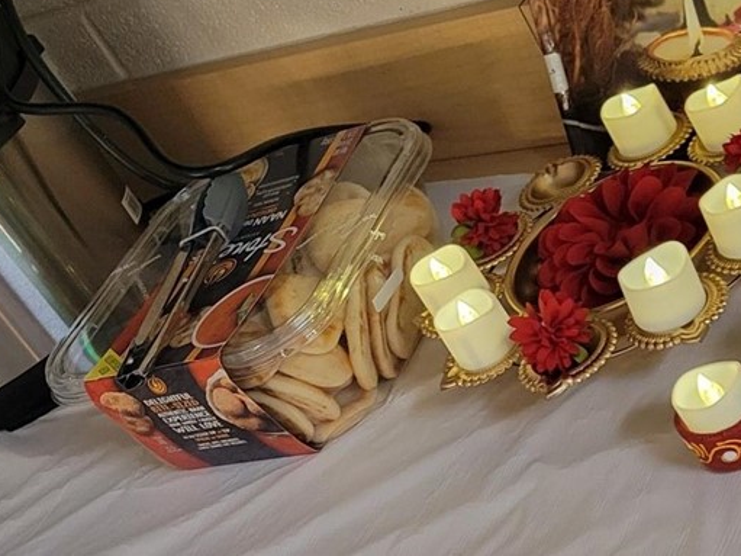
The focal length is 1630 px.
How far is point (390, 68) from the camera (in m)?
1.242
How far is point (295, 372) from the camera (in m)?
1.032
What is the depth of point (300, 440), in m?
1.047
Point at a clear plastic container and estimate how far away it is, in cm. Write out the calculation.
Pixel: (267, 295)
Endpoints: (60, 399), (429, 201)
Span in the image = √((429 - 60)² + (399 - 201)²) = 419 px
Physical span ≈ 27.8 cm
Distance from the camera = focal length × physical span / span in the image = 1630 × 27.8 / 419 = 108.1 cm
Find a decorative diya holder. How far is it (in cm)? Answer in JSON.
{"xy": [615, 315], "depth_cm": 98.8}
